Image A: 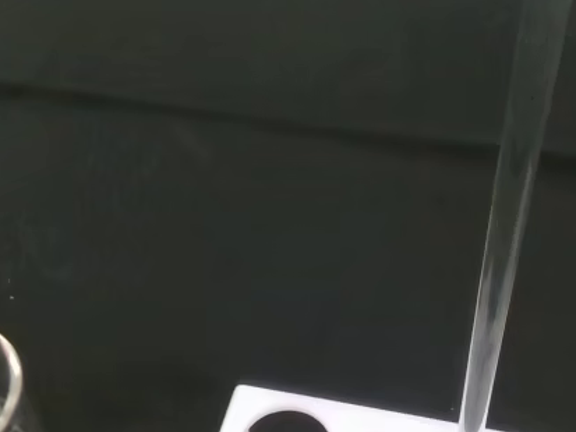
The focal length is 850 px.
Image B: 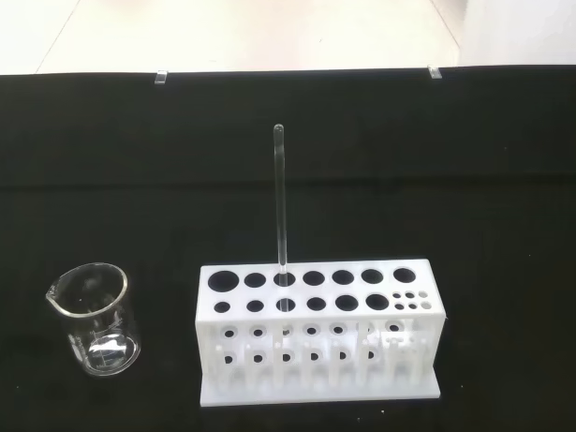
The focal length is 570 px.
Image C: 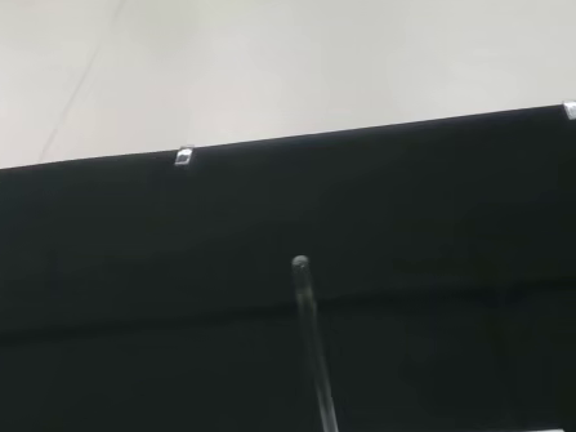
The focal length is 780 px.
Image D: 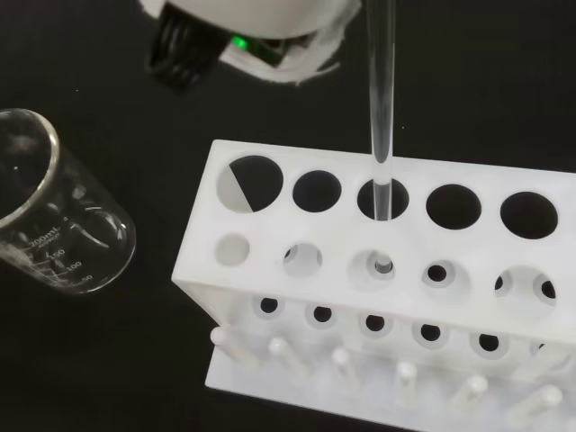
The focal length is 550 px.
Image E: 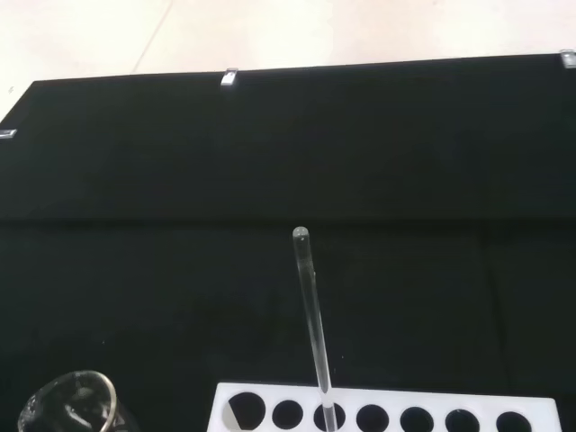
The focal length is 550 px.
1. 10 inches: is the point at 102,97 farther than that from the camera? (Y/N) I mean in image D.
Y
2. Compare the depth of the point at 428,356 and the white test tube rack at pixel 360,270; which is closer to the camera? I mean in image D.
the white test tube rack at pixel 360,270
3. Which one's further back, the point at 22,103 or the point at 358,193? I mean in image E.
the point at 22,103
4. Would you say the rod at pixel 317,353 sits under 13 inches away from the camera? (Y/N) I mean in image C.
N
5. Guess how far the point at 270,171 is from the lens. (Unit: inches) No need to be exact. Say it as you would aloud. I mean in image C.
thirty-nine inches
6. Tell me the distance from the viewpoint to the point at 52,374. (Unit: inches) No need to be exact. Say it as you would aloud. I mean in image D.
twelve inches
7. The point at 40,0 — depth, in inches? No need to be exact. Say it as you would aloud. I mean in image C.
one hundred forty-nine inches
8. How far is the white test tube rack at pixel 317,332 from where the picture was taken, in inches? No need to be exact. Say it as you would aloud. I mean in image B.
twenty-one inches
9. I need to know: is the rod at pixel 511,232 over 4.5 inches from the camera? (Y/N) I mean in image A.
Y
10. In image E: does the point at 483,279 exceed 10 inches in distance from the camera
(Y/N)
Y
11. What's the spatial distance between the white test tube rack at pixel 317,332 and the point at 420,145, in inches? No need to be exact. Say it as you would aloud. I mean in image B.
eighteen inches
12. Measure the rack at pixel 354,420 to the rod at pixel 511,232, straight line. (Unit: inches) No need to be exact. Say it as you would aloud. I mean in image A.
five inches
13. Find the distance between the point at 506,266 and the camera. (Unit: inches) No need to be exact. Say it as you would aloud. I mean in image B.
twenty-seven inches
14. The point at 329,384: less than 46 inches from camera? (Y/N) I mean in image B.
Y
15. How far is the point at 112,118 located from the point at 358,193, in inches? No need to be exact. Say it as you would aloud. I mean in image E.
sixteen inches
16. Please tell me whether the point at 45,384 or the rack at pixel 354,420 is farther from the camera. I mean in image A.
the point at 45,384
